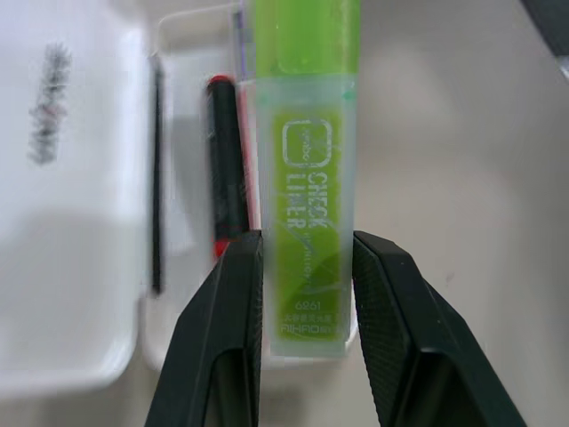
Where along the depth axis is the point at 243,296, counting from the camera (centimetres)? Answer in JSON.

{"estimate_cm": 6.7}

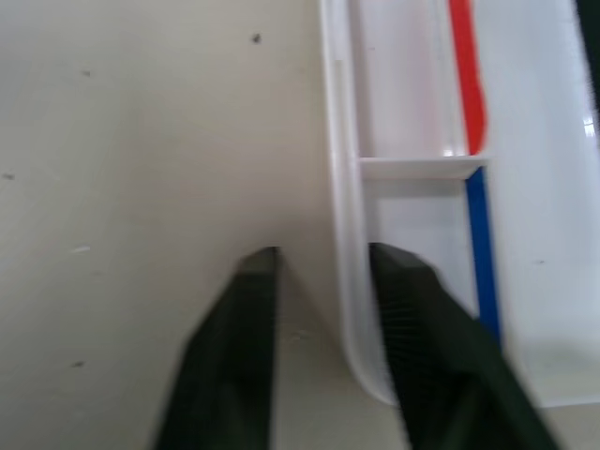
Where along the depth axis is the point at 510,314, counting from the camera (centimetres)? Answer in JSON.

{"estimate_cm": 10.1}

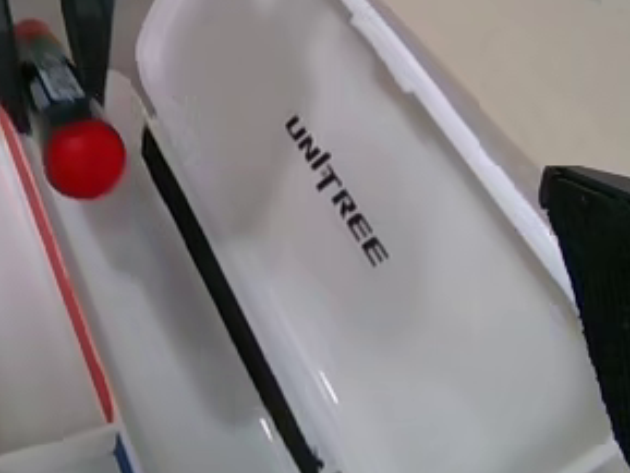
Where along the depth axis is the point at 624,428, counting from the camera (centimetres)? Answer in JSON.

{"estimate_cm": 9.2}

